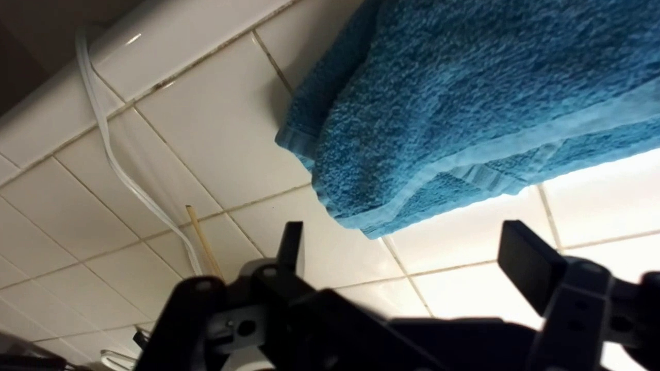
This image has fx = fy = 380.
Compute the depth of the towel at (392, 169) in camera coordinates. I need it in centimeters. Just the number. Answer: 19.2
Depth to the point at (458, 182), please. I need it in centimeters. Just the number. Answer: 21.9
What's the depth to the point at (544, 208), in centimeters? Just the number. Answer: 24.0
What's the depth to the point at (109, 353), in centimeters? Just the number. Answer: 57.0
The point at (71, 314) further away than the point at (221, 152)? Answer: yep
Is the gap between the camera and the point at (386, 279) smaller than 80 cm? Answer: yep
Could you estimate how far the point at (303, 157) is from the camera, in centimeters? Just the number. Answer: 24.2
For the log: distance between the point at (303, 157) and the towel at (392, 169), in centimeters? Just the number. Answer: 7.0
